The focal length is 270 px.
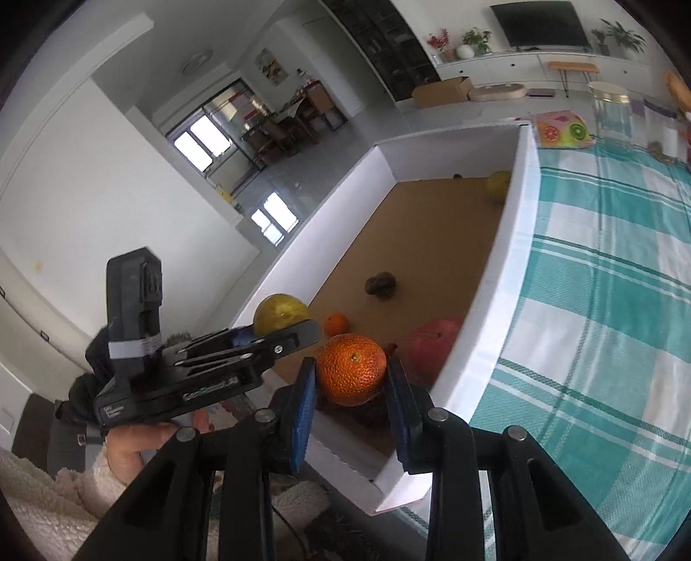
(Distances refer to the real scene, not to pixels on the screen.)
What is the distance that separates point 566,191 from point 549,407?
309mm

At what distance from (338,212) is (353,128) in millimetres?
3400

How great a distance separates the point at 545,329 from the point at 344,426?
0.762 feet

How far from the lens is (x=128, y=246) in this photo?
1361 mm

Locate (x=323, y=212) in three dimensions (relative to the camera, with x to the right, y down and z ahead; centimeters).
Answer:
(-4.2, -13.5, 40.9)

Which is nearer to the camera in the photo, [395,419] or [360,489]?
[395,419]

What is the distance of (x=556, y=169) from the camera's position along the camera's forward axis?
30.0 centimetres

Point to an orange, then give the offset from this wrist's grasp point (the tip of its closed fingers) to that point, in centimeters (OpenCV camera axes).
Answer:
(351, 370), offset (0.0, -0.6, -2.0)

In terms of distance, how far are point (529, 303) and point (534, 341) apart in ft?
0.149

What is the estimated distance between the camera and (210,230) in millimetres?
1779

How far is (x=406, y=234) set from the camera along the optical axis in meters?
0.397

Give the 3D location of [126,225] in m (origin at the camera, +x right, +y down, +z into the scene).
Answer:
(-1.543, -0.498, 1.305)

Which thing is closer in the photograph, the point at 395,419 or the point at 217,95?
the point at 395,419

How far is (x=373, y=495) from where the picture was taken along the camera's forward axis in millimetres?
133

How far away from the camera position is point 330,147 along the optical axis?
3.041 m

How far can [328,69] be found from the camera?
2.898 meters

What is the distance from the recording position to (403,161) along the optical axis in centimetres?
46.1
